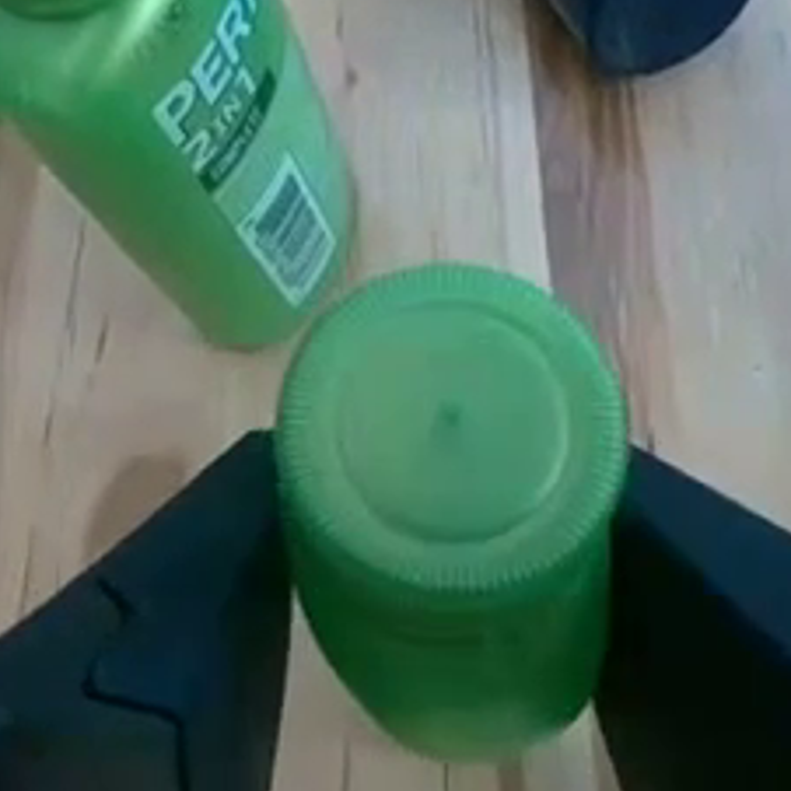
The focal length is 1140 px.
Operator: Planning a pinch grasp on the upright little green bottle: how wide is it? In m, please.
Robot: 0.024 m
Operator: distance from camera to the upright little green bottle? In m, please.
Robot: 0.079 m
